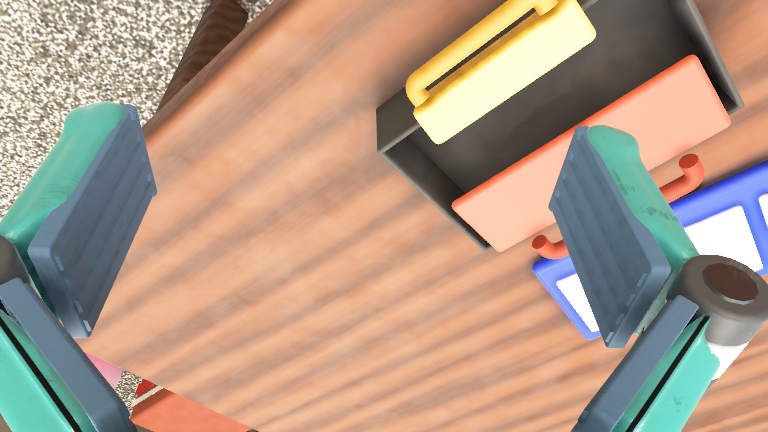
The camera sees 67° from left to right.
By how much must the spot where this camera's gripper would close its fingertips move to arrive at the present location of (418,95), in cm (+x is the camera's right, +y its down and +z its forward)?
(2.4, -4.9, 16.5)

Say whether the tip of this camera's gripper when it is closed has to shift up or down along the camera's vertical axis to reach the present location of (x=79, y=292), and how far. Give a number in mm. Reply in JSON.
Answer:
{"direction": "down", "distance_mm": 27}

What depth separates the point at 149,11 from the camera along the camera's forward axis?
3.762 ft

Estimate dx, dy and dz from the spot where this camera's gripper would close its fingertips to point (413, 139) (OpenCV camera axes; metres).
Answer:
(0.028, -0.044, 0.304)

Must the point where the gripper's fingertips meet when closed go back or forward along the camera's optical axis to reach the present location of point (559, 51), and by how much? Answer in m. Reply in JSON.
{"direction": "forward", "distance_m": 0.152}

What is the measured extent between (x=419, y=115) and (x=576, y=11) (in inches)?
3.68

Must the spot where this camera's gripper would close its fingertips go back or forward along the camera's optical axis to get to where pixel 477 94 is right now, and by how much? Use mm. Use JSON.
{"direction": "forward", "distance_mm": 170}

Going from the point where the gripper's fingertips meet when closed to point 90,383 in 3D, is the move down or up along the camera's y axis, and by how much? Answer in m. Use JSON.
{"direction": "down", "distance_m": 0.036}

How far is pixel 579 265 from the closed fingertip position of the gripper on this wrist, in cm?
5.5

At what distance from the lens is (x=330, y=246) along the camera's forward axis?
52.1cm

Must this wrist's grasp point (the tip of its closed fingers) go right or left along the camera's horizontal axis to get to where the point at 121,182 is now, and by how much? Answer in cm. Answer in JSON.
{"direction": "left", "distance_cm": 4.7}

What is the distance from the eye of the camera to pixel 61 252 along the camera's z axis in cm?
9.4

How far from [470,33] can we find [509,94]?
0.131ft

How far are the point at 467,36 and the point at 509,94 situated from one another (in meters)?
0.040

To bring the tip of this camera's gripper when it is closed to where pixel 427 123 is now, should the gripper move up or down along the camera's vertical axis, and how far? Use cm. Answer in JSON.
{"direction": "up", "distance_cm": 3.7}

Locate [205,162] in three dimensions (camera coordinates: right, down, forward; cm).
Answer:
(-14.0, -4.2, 45.4)

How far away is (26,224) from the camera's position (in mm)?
95

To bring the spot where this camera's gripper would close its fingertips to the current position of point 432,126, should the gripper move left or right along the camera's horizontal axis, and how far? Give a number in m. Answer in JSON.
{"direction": "right", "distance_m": 0.032}

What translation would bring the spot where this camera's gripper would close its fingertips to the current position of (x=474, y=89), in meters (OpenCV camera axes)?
(0.054, -0.053, 0.169)

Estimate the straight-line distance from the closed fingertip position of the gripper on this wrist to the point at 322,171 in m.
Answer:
0.331
